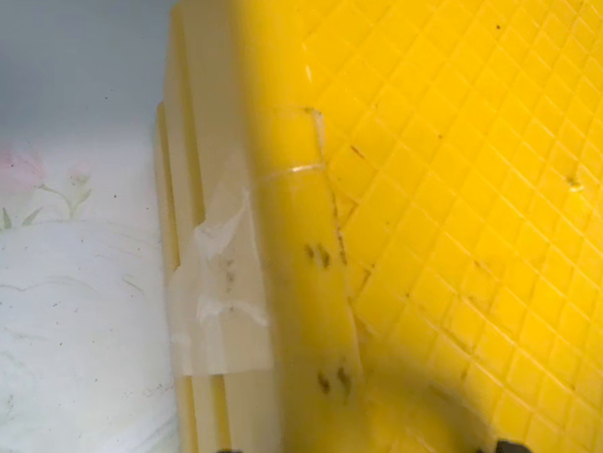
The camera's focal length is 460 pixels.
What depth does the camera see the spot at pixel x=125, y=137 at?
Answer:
12.4 inches
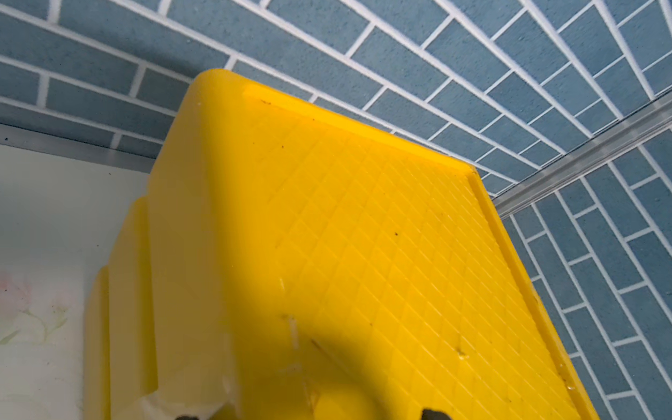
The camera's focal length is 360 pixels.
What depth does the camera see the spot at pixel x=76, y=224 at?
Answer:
10.9 inches
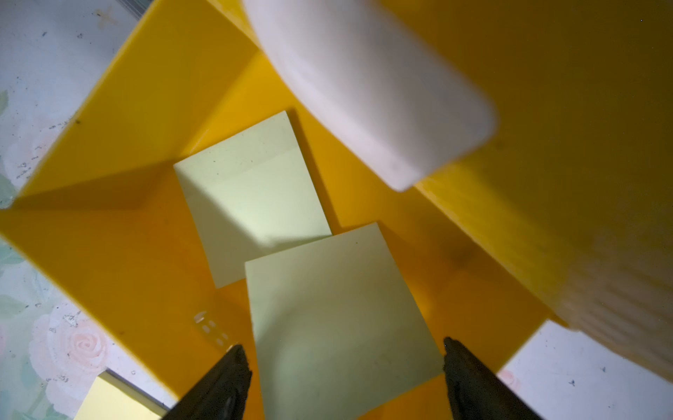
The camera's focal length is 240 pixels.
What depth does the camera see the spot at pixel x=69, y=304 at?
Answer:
9.2 inches
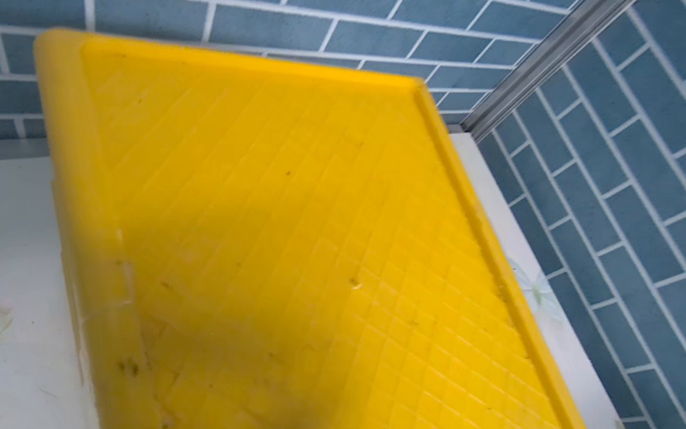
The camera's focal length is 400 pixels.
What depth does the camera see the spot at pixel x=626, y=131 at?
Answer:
23.1 inches
